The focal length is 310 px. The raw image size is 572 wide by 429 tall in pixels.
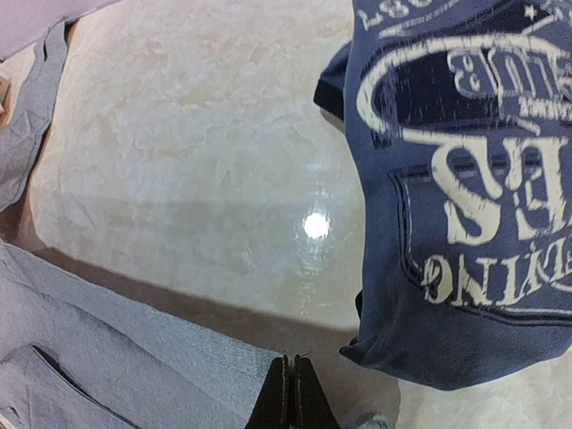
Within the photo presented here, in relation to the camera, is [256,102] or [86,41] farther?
[86,41]

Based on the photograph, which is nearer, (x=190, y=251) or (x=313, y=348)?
(x=313, y=348)

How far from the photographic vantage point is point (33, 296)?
265 mm

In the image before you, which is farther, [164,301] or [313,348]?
[164,301]

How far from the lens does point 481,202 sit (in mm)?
92

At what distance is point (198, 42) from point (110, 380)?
1.097 feet

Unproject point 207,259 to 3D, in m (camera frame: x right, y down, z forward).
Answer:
(-0.060, 0.035, 0.221)

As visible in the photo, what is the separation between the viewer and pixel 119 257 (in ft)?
0.80

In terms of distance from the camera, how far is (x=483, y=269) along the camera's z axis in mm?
92

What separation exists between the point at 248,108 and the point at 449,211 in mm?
181

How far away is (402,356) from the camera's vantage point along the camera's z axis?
0.11 metres

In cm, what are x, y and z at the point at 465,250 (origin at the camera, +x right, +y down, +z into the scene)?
(6.3, 1.3, 9.5)

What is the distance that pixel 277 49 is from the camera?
9.28 inches

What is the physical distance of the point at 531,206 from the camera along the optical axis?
0.284 feet

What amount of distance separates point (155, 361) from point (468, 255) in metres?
0.23

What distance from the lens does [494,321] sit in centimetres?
9.2

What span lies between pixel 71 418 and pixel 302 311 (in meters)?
0.29

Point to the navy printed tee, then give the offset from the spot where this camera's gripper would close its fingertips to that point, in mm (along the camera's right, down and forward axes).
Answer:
[465, 179], offset (62, -65, 2)
